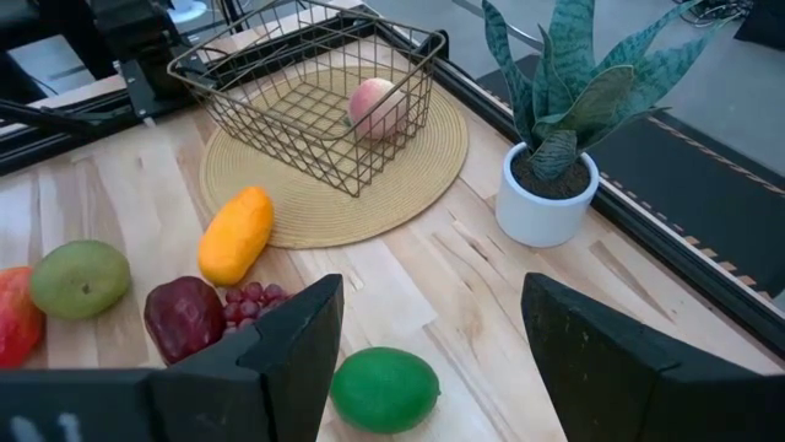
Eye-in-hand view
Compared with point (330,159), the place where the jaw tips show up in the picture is lower.
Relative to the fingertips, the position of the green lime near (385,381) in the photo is lower.
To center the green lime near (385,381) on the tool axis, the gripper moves 18mm left and 162mm down.
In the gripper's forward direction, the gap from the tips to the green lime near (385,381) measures 145mm.
